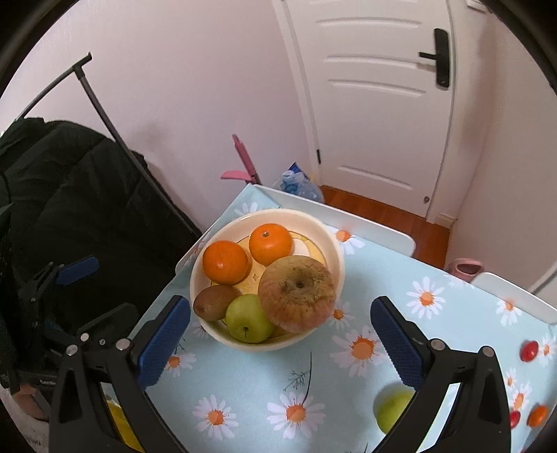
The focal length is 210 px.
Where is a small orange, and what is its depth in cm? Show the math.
Pixel: (271, 243)
Edge pixels: (250, 252), (289, 232)
Apparent size = √((289 − 250)² + (252 − 232)²) = 44 px
Physical size ≈ 5.5 cm
Depth = focal length × physical size / apparent size = 210 × 5.5 / 44 = 26.2 cm
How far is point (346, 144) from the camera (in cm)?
110.9
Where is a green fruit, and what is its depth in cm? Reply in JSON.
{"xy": [248, 324], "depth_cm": 20.0}
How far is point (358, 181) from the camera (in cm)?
126.4
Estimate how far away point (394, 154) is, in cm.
95.6
